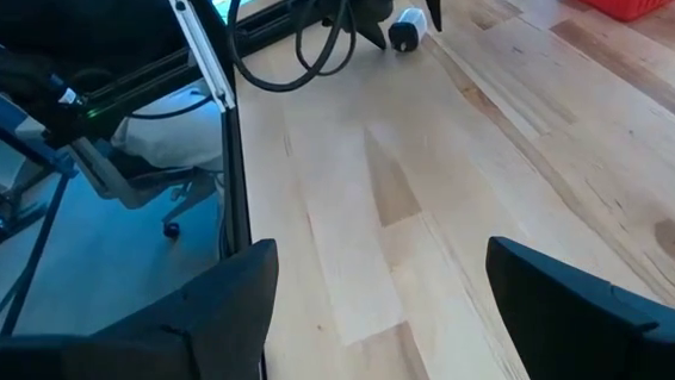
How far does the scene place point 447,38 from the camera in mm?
393

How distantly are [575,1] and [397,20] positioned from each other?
0.17 meters

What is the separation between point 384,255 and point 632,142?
0.18 meters

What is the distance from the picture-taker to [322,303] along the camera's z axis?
10.30 inches

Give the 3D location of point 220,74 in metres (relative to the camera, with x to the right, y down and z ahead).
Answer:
(-0.140, -0.138, 0.465)

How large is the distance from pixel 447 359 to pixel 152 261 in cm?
156.8

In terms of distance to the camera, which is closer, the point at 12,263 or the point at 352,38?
the point at 352,38

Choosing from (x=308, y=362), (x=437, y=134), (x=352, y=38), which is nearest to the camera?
(x=308, y=362)

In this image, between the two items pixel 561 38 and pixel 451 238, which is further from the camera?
pixel 561 38

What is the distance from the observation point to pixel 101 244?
176.1 centimetres

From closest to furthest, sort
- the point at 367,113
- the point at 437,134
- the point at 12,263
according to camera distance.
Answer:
the point at 437,134 → the point at 367,113 → the point at 12,263

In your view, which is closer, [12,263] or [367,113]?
[367,113]

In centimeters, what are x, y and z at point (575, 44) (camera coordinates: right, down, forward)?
(20.7, -12.7, 32.3)

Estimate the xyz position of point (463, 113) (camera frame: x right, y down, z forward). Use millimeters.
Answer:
(106, -64, 321)

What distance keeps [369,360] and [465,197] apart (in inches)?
5.02

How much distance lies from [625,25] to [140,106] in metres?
0.57

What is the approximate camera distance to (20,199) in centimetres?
245.3

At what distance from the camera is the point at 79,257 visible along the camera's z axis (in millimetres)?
1780

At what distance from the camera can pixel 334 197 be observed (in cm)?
31.7

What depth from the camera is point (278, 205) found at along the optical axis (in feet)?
1.10

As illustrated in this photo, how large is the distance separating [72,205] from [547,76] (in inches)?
94.64

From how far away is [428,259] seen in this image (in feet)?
0.83

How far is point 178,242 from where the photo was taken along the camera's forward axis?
61.21 inches
